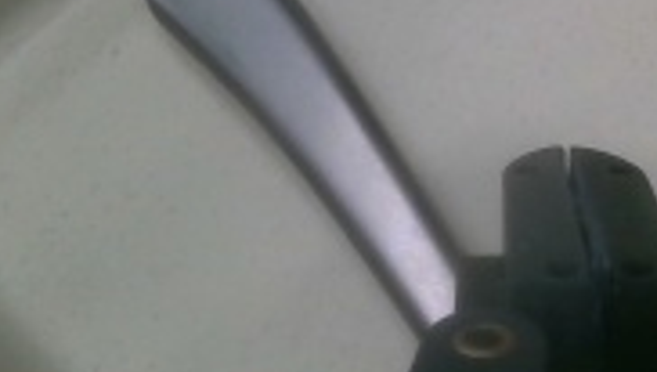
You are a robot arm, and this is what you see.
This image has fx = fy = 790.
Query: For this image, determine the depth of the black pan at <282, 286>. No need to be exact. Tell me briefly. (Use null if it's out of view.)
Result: null
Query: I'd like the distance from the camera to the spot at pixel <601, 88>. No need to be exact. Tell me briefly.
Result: Approximately 117 mm.
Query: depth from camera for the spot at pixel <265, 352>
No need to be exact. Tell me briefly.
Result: It's roughly 120 mm from the lens.
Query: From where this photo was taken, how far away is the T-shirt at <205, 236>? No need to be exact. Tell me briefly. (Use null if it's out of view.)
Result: null
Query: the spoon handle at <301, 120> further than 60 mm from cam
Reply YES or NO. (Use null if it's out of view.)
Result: YES
